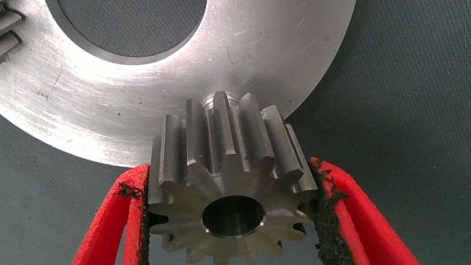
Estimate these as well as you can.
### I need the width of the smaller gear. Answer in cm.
3.9 centimeters

